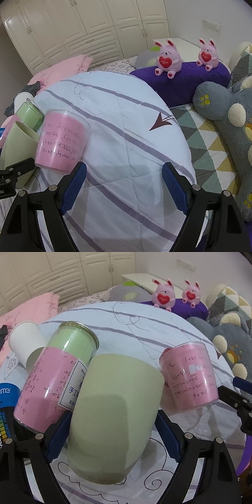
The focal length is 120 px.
closer one (the surface at (x=180, y=314), the surface at (x=47, y=413)): surface at (x=47, y=413)
the surface at (x=47, y=413) distance from the quilt at pixel (x=134, y=329) (centimetres): 19
the surface at (x=131, y=321) observed depth (centimetres): 22
the quilt at pixel (x=134, y=329) range from camera (centimetres): 21
range the surface at (x=92, y=453) to the green cup at pixel (x=116, y=416) (centimetres): 3
camera depth of the green cup at pixel (x=116, y=416) (centimetres): 8
depth to the surface at (x=155, y=387) (centimetres): 9
